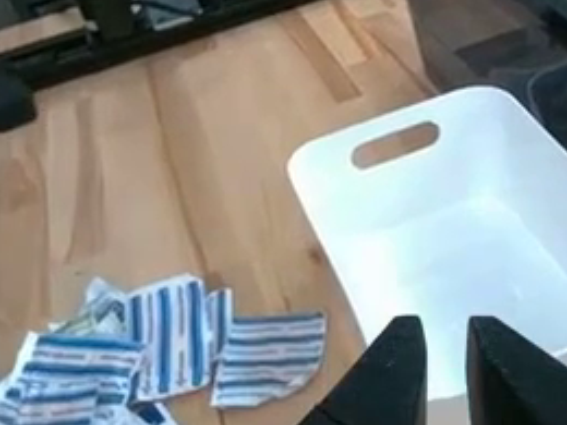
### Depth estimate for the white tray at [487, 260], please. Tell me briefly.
Roughly 16 inches from the viewpoint.

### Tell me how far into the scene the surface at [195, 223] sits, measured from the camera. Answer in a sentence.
I'd estimate 20 inches.

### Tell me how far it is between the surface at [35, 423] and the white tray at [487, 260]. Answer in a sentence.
It comes to 11 inches.

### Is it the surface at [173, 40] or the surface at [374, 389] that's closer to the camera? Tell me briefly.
Closer: the surface at [374, 389]

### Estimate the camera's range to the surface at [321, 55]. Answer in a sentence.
The camera is 26 inches from the surface at [321, 55].

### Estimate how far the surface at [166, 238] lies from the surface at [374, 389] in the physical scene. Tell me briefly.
Estimated: 17 inches.

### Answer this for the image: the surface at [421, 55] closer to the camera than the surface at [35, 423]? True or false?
False.

